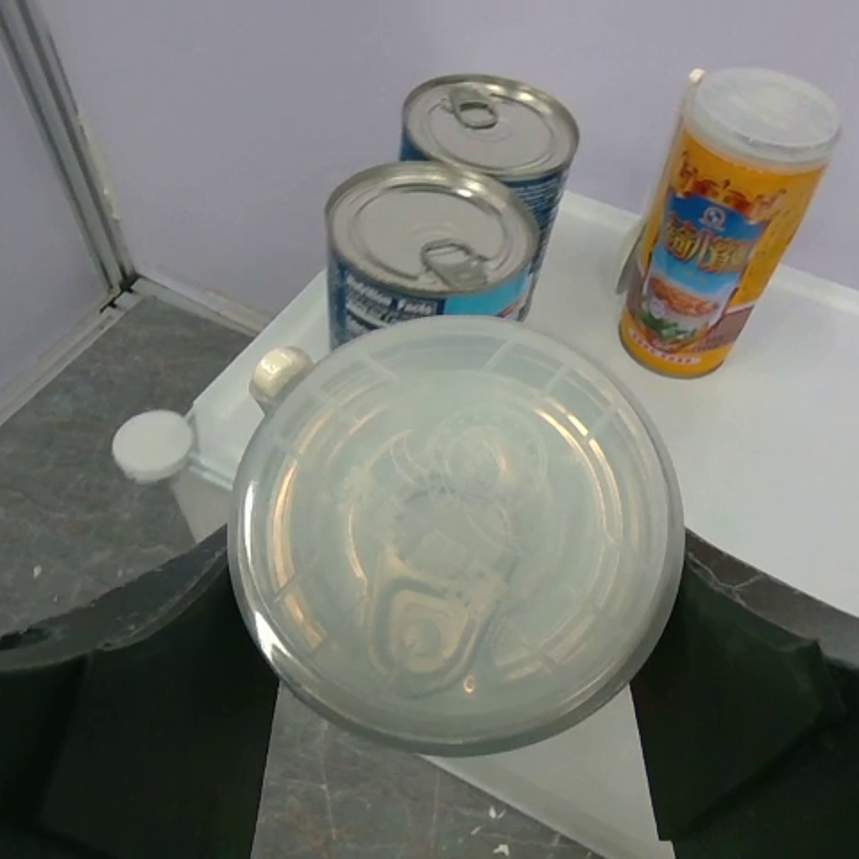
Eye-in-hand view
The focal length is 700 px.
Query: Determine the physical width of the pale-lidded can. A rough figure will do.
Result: about 7 centimetres
